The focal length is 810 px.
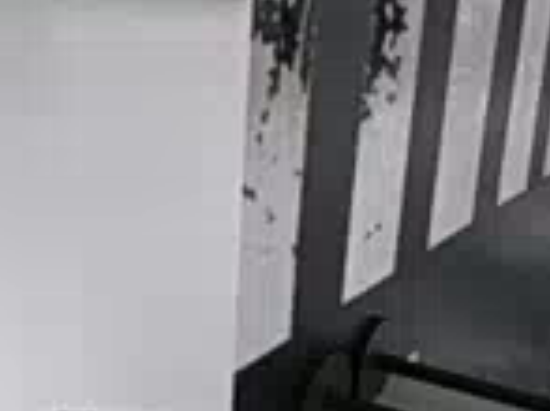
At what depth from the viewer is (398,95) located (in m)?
2.764

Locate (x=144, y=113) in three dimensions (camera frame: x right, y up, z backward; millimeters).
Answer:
(-85, 62, -580)

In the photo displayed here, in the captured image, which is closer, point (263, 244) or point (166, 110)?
point (166, 110)

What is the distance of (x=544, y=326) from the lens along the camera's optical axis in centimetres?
595.2

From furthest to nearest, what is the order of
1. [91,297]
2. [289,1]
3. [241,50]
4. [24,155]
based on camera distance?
[289,1] > [241,50] > [91,297] > [24,155]

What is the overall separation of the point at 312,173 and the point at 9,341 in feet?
6.153

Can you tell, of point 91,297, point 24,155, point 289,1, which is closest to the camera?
point 24,155

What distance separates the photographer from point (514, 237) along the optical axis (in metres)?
4.587

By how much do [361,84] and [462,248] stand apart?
1476 millimetres

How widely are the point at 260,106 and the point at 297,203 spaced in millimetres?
368

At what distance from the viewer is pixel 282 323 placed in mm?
2401

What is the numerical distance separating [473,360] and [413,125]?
6.198 ft

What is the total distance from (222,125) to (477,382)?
2407 millimetres

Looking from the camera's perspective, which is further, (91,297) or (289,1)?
(289,1)

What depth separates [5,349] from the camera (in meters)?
0.525

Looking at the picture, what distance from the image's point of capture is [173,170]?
2.019ft

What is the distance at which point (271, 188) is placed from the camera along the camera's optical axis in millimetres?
2194

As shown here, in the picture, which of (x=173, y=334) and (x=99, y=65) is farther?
(x=173, y=334)

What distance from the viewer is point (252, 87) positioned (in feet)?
6.664

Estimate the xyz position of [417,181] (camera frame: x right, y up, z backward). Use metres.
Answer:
(0.546, 0.094, -3.086)

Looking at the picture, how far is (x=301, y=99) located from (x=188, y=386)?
5.284 ft

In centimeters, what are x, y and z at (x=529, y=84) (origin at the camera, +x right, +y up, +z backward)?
(134.8, 65.3, -416.7)

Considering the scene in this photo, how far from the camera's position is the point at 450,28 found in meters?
3.032
